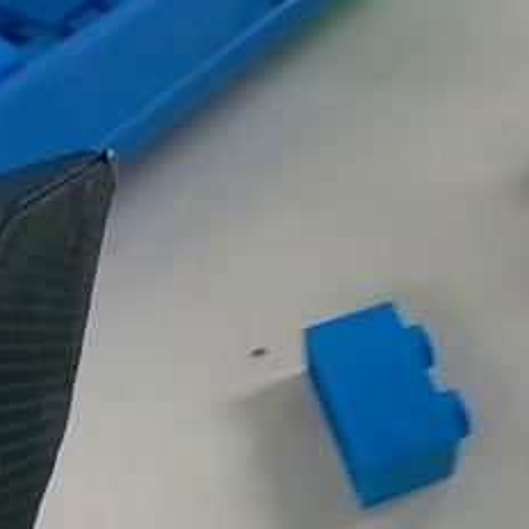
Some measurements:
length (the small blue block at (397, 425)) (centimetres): 3.4
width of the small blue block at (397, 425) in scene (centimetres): 2.0
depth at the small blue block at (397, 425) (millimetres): 163
